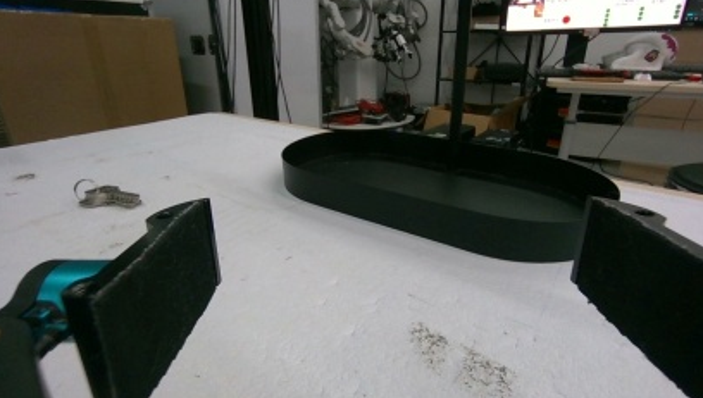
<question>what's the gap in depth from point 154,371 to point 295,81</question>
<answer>260.0 cm</answer>
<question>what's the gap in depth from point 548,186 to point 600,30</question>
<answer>104.8 cm</answer>
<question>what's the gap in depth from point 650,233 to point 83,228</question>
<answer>22.2 cm</answer>
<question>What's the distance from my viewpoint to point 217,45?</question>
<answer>198.3 cm</answer>
